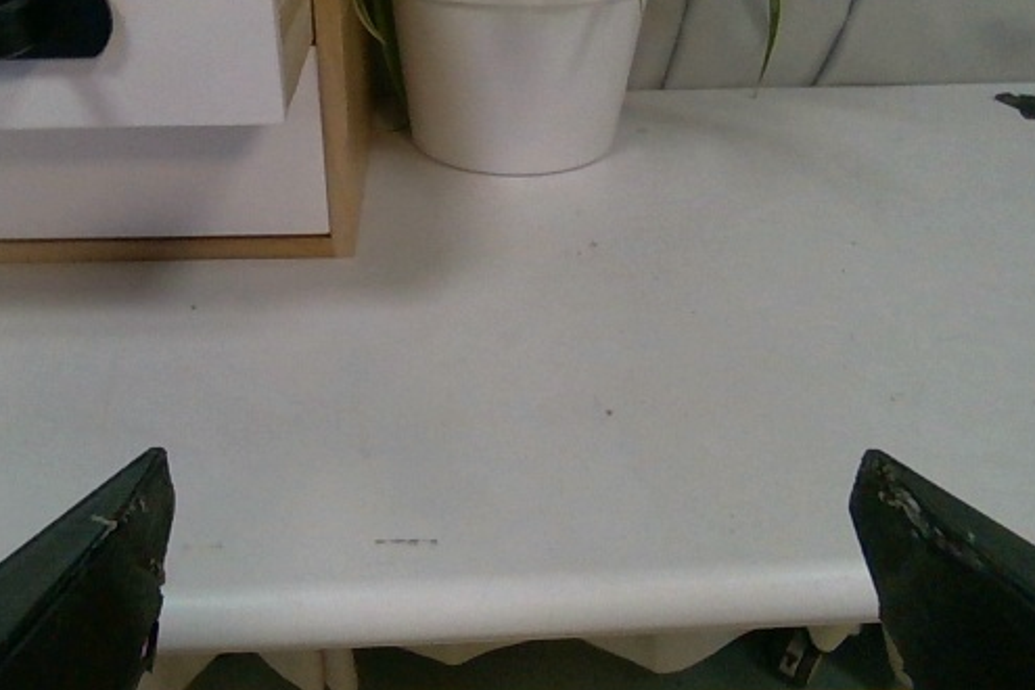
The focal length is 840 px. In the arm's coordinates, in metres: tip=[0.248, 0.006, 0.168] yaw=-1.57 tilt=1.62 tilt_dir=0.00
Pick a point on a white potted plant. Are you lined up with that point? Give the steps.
White potted plant: at (521, 53)
Spot straight below the gripper: below the picture
Gap right in the picture ≈ 0.046 m
Gap up in the picture ≈ 0.411 m
Picture right, in the arm's axes = (cos(yaw), sin(yaw)) = (cos(-1.57), sin(-1.57)) = (0.001, -1.000)
Picture up, in the arm's axes = (-sin(yaw), cos(yaw)) = (1.000, 0.001)
Move = gap right * picture right + gap up * picture up = 0.046 * (0.001, -1.000) + 0.411 * (1.000, 0.001) = (0.411, -0.046) m
Goal = tip + move = (0.248, 0.006) + (0.411, -0.046) = (0.659, -0.040) m
Distance to move = sqrt(0.411^2 + (-0.046)^2) = 0.414 m
Lined up (within 0.02 m)? 0.414 >= 0.02, so no
